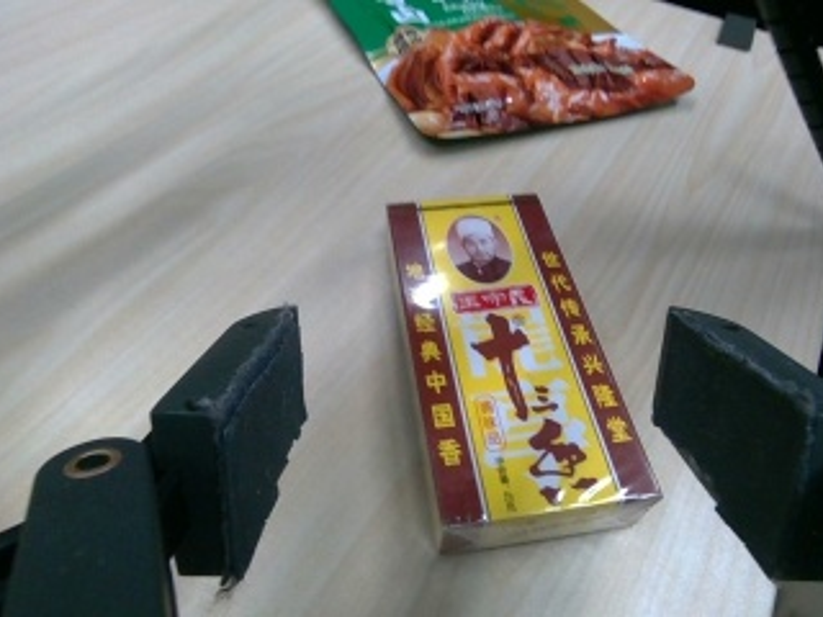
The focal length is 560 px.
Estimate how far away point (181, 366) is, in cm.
18.6
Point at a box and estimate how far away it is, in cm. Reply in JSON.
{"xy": [538, 469], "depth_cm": 14.5}
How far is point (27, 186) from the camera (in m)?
0.24
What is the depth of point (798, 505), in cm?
6.9
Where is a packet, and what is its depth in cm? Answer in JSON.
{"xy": [489, 68], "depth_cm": 29.4}
